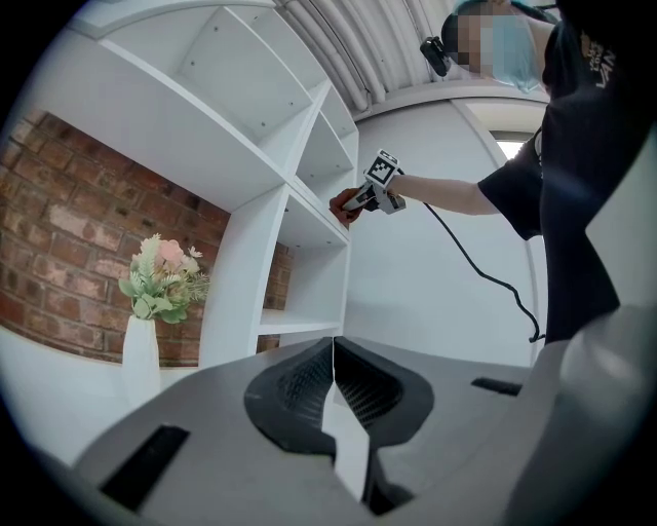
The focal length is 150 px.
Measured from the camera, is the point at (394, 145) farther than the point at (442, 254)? yes
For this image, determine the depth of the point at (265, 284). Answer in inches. ~8.7 inches
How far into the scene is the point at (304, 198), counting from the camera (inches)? ~12.1 inches
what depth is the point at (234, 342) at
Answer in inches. ~8.2 inches
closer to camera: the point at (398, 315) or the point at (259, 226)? the point at (259, 226)
